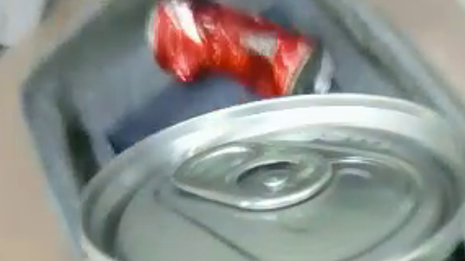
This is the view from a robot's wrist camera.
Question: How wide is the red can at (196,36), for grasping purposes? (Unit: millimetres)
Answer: Maybe 46 millimetres.

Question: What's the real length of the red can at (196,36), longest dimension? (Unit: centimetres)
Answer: Roughly 13.0 centimetres.

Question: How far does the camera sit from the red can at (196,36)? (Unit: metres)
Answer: Depth: 0.398 metres.

